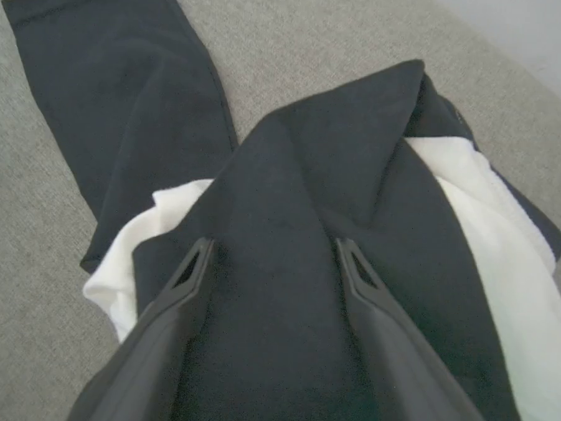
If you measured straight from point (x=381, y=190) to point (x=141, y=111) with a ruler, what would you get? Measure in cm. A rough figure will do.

13cm

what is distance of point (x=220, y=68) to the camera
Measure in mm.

196mm

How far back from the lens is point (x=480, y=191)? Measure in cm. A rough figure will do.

13cm

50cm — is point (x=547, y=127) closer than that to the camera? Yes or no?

Yes

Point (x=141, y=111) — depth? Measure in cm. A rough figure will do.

17cm

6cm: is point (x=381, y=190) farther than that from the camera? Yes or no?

Yes

